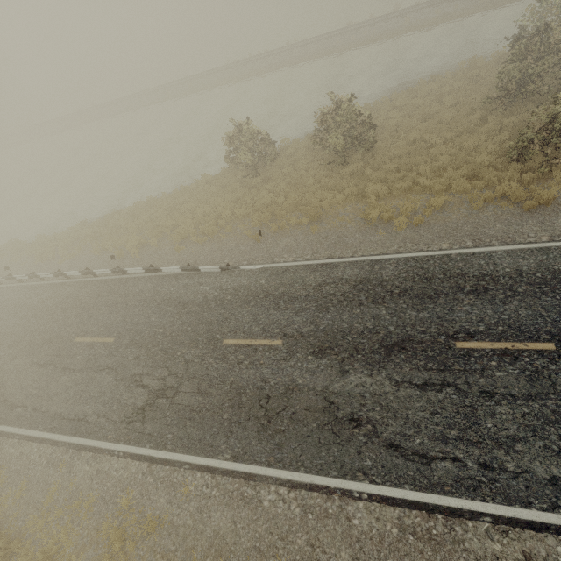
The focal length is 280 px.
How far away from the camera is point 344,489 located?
6.78m

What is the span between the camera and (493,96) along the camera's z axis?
14.3 m

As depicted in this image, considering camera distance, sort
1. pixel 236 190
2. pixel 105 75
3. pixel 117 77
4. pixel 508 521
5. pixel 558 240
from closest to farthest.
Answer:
pixel 508 521 → pixel 558 240 → pixel 236 190 → pixel 117 77 → pixel 105 75

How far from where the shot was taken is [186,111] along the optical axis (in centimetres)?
3167

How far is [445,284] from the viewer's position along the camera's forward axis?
9188 mm

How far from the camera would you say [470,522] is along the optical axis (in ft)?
19.5

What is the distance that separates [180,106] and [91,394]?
34843 millimetres

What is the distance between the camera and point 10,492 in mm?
9242

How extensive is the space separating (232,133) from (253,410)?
555 inches

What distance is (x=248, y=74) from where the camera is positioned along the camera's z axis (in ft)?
104

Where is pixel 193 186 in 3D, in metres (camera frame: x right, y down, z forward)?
(-5.80, -6.26, 18.64)

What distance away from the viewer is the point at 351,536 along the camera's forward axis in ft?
20.9

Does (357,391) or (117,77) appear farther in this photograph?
(117,77)

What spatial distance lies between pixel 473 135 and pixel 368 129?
4.92 m

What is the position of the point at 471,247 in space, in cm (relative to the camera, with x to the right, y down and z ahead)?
(675, -116, 994)

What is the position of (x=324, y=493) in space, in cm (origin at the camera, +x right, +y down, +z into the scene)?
(109, 526, 691)

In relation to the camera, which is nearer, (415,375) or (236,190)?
(415,375)

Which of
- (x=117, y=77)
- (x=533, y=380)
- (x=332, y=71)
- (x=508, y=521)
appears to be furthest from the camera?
(x=117, y=77)

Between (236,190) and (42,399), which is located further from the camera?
(236,190)

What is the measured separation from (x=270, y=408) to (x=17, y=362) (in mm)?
12308
